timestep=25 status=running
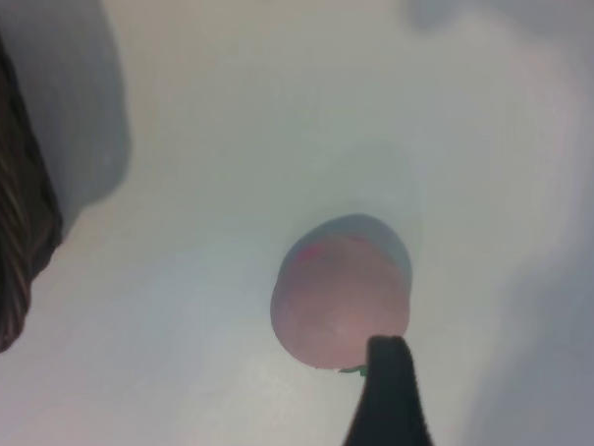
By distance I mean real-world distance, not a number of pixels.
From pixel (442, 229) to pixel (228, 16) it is 6 in.
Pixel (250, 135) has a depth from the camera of 10 in.
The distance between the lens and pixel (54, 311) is 11 in.
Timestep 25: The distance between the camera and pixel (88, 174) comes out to 11 in.
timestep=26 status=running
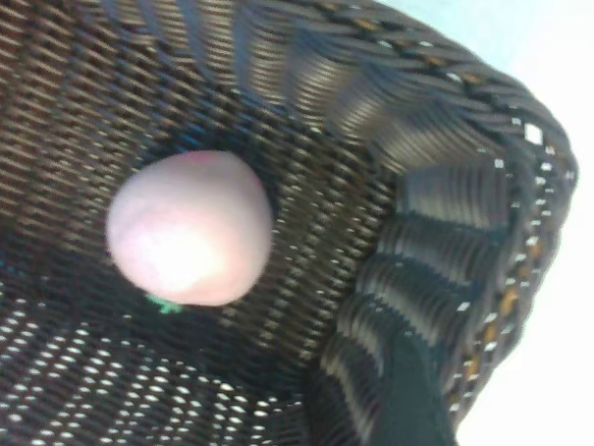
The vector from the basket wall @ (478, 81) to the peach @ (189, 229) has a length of 4 in.
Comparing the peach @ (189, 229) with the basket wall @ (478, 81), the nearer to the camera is the basket wall.
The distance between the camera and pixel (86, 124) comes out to 9 in.
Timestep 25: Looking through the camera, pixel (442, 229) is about 10 in away.
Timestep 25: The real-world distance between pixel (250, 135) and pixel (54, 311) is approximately 6 in.
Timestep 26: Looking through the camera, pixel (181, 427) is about 9 in away.
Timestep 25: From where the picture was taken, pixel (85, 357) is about 11 in away.
